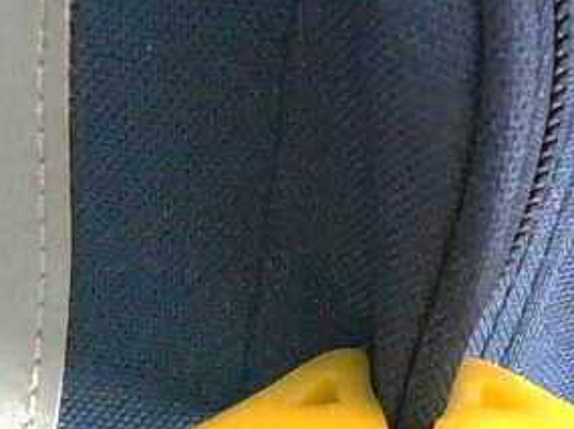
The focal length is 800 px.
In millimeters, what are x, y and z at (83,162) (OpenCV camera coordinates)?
(-24, -6, 99)

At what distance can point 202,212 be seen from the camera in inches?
3.94

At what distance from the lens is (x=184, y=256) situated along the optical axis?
102 millimetres

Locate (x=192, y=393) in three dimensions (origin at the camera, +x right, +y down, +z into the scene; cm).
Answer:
(-1.2, 2.3, 10.8)

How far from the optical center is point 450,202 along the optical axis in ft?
0.24

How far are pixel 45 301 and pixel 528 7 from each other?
69 mm

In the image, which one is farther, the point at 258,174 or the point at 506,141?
the point at 258,174

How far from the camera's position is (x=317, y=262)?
0.303 ft

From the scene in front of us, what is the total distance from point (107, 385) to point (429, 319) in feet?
0.16

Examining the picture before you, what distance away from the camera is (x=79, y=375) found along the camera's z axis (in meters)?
0.11

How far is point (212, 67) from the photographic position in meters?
0.09

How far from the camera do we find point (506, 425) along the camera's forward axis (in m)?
0.07

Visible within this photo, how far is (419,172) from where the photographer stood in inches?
2.96

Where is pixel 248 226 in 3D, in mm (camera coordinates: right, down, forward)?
(-4, 1, 99)

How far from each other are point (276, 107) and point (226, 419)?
3.5 cm

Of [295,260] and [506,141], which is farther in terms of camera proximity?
[295,260]

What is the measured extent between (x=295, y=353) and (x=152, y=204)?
0.03 meters

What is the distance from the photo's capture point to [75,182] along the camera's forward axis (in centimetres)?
10.0
